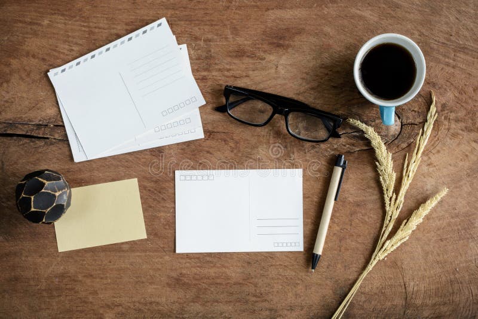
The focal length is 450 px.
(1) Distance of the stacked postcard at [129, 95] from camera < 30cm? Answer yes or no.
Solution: no
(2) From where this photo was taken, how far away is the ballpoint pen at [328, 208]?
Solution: Depth: 51.7cm.
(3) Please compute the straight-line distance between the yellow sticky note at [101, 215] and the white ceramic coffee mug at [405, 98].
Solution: 36.9cm
